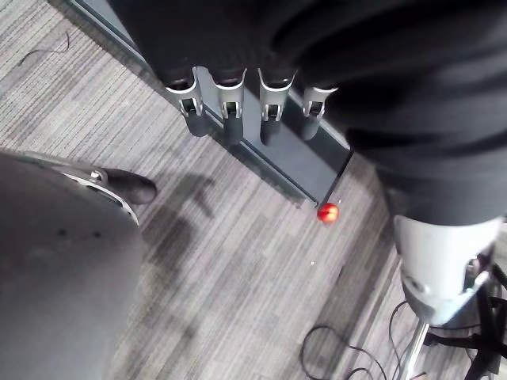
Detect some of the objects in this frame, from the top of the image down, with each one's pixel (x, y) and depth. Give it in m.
1. red ball: [329, 212], 0.657 m
2. black tripod: [489, 345], 0.761 m

